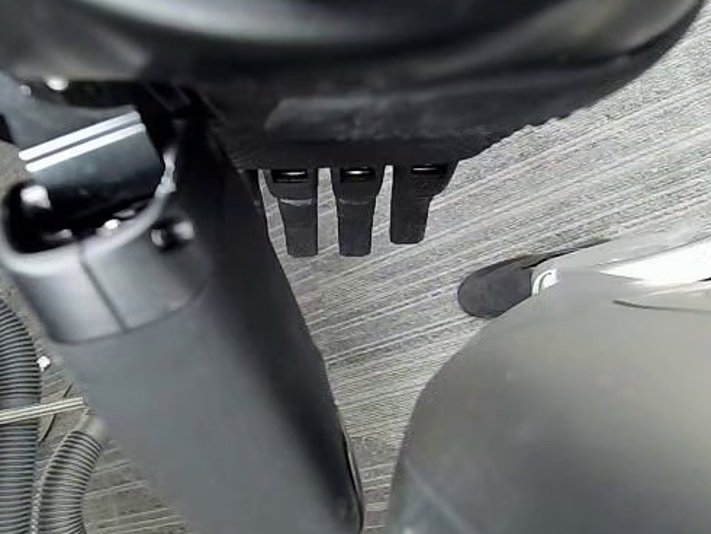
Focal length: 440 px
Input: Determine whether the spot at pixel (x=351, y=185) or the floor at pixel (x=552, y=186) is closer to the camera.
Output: the spot at pixel (x=351, y=185)
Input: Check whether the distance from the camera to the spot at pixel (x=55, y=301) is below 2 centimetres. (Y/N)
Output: N
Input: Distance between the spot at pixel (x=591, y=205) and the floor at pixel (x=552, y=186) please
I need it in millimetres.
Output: 52 millimetres
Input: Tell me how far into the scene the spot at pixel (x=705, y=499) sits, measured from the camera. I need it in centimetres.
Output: 9.3 centimetres
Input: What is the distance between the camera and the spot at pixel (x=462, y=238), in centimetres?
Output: 62.2 centimetres
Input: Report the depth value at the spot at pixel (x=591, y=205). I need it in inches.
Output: 22.6 inches
